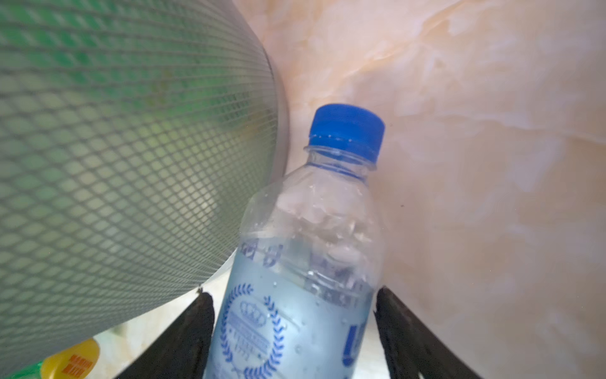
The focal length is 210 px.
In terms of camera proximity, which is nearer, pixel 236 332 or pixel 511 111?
pixel 236 332

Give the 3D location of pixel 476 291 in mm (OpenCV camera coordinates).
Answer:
(80, 46, 93)

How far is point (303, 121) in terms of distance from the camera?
0.141 meters

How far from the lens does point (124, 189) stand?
0.196ft

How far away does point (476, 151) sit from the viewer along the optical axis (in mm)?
100

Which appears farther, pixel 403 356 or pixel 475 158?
pixel 475 158

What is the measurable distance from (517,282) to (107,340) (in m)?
0.305

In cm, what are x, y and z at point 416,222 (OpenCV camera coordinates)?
(6.1, 2.0, 10.7)

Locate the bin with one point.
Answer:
[114, 147]

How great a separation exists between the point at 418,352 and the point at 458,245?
0.182ft

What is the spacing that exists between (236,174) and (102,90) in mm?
56

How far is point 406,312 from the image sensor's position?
0.247 feet

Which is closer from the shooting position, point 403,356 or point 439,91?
point 403,356

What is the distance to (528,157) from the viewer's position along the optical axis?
92mm

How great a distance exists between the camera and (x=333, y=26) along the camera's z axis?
0.464 ft

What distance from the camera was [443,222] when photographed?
0.102 m

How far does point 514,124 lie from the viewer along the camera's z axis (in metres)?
0.096

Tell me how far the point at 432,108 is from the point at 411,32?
0.146 ft
